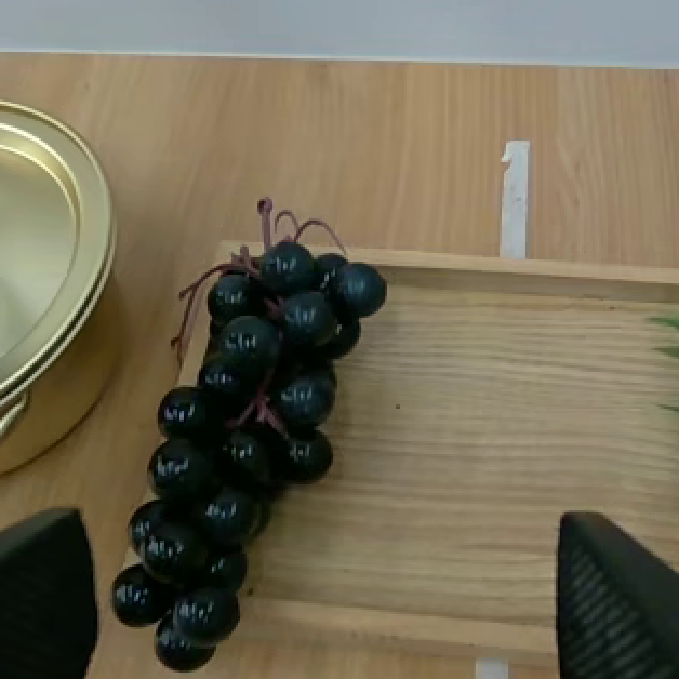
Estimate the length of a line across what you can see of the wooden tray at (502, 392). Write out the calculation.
Physical size ≈ 15.9 cm
Opposite edges: (469, 653), (507, 260)
Size in pixels = √((507 - 469)² + (653 - 260)²) = 395 px
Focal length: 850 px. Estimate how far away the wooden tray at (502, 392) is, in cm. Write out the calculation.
Depth = focal length × physical size / size in pixels = 850 × 15.9 / 395 = 34.2 cm
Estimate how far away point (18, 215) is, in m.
0.33
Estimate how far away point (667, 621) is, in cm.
8.1
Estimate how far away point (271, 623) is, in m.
0.29
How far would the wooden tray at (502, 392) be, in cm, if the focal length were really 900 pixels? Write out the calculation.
Depth = focal length × physical size / size in pixels = 900 × 15.9 / 395 = 36.2 cm
